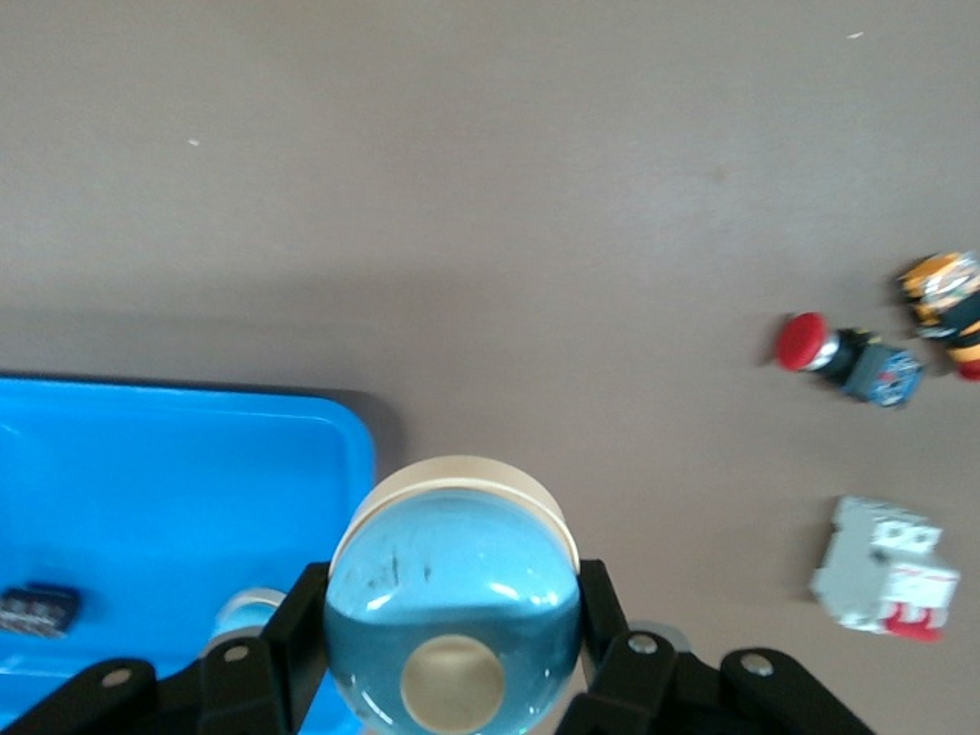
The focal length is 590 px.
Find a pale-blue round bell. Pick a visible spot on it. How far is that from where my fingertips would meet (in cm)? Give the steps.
Where the fingertips would meet: at (454, 585), depth ≈ 16.4 cm
Pale-blue round bell: at (454, 613), depth ≈ 11.7 cm
Ahead = object depth - fingertip depth = 11.7 - 16.4 = -4.7 cm
Right of the fingertips ≈ 0.3 cm
Down from the fingertips ≈ -1.2 cm
Total distance = sqrt(ahead^2 + right^2 + down^2) = sqrt((-4.7)^2 + 0.3^2 + (-1.2)^2) = 4.9 cm
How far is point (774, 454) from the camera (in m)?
0.401
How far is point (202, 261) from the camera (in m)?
0.385
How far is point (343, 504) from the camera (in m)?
0.411
